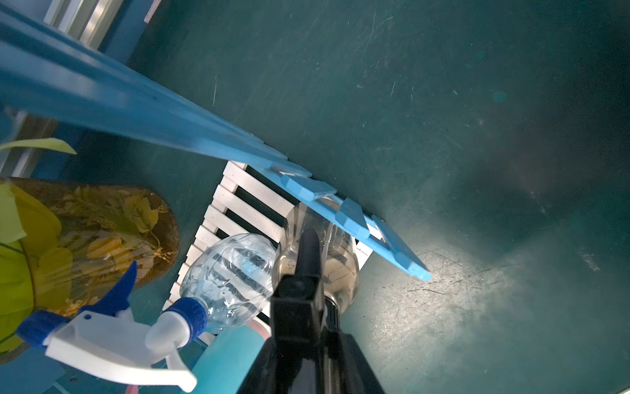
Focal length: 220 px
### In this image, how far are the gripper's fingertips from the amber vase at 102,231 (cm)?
approx. 27.4 cm

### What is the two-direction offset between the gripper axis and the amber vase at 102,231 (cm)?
left by 23.0 cm, down by 4.6 cm

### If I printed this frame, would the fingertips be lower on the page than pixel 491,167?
yes

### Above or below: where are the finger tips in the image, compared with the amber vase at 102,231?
below

